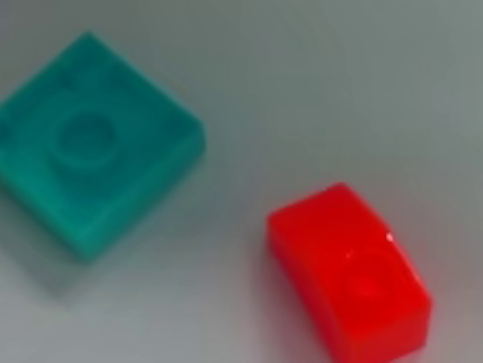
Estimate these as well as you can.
The longest side of the red block located at 351,278 is approximately 32 mm.
Relative to the camera, the red block located at 351,278 sits at a depth of 209 mm.
The z-distance from the camera to the teal block located at 89,143 is 234 mm.
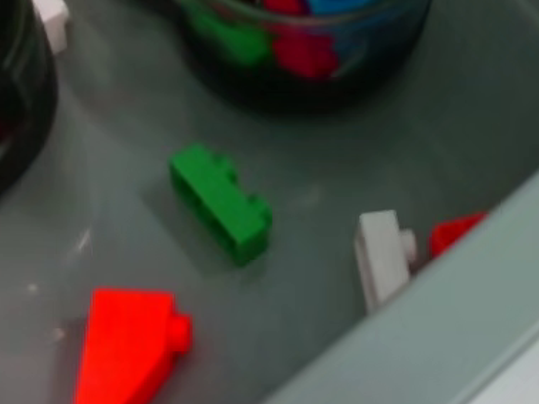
The longest side of the green brick is approximately 32 mm.
Relative to the camera, the green brick sits at a depth of 213 mm.
The z-distance from the camera to the red wedge is 194 mm.
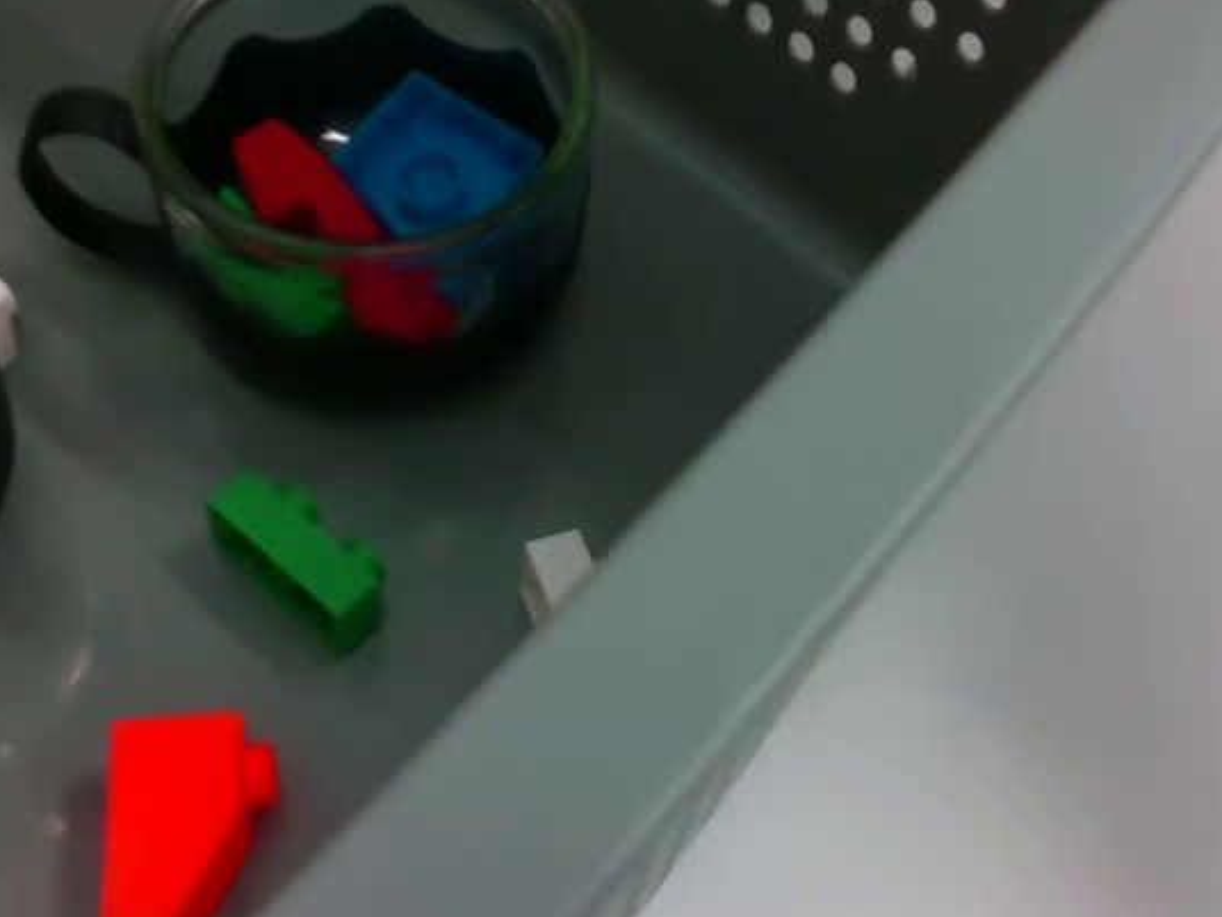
The longest side of the loose green brick located at 299,562 is approximately 32 mm.
Relative to the camera, the red brick located at 172,822 sits at a depth of 188 mm.
The z-distance from the camera to the loose green brick located at 299,562 is 209 mm.
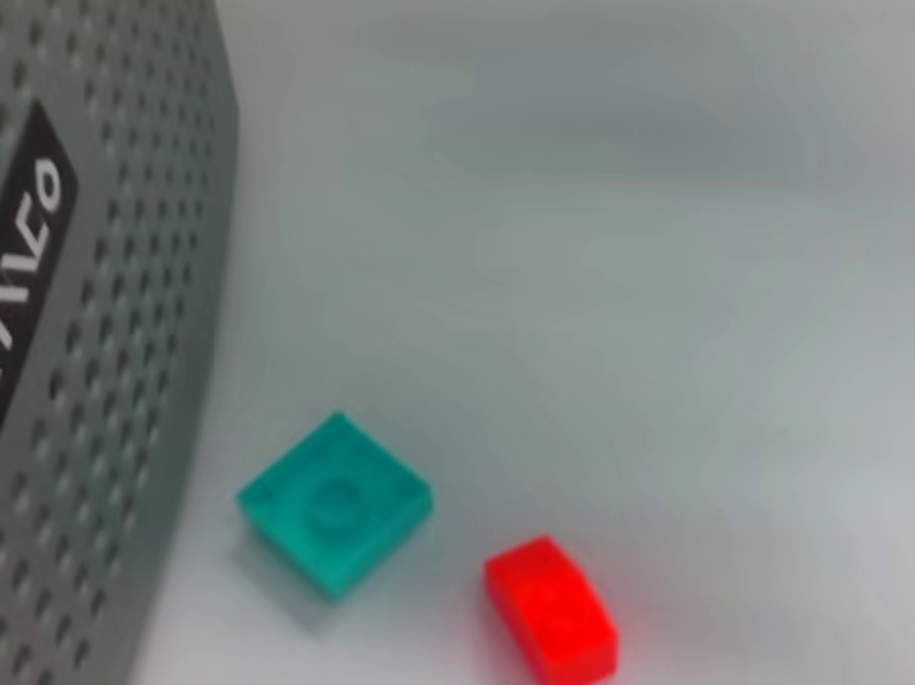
Relative to the camera, the teal block sits at a depth of 276 mm.
